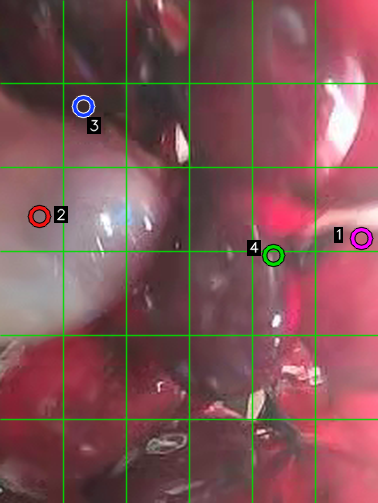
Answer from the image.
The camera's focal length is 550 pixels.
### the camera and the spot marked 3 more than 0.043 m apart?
yes

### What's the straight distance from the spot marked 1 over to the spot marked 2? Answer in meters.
roughly 0.045 m

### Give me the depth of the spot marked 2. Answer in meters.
roughly 0.074 m

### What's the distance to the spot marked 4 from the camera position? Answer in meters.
roughly 0.081 m

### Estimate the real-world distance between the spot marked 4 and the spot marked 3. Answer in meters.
roughly 0.032 m

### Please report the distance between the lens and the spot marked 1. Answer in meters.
roughly 0.085 m

